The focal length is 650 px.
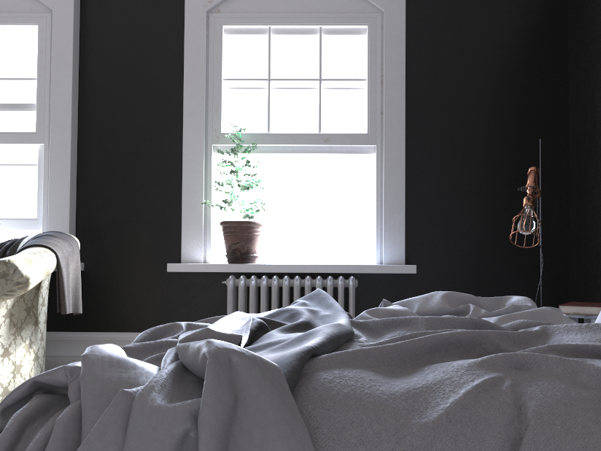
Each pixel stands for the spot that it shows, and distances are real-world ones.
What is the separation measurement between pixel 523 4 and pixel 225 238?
10.5ft

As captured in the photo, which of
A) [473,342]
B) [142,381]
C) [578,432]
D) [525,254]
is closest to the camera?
[578,432]

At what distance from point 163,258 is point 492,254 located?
2.78 meters

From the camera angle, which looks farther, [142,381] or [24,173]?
[24,173]

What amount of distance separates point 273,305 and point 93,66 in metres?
2.59

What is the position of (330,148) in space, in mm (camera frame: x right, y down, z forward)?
(255, -644, 5429)

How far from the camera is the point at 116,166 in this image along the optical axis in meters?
5.58

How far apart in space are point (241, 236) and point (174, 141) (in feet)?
3.54

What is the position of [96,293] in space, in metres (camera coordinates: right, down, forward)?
(-1.72, 0.58, 5.53)

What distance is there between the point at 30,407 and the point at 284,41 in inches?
178

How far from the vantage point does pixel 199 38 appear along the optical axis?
5.45m

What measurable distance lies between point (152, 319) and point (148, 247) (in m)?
0.61

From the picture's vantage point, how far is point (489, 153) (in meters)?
5.41

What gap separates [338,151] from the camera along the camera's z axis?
5425mm

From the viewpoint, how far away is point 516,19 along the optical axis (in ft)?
17.9

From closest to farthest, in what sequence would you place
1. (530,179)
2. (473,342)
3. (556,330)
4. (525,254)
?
(473,342)
(556,330)
(530,179)
(525,254)

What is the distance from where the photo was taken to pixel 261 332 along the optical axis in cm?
214

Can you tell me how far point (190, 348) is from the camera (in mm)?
1409

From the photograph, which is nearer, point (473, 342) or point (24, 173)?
point (473, 342)

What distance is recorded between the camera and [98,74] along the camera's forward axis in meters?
5.63

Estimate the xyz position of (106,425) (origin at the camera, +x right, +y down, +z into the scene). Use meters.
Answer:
(-0.37, 0.39, 1.26)

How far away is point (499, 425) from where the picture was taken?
4.35 feet

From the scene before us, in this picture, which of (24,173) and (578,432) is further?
(24,173)
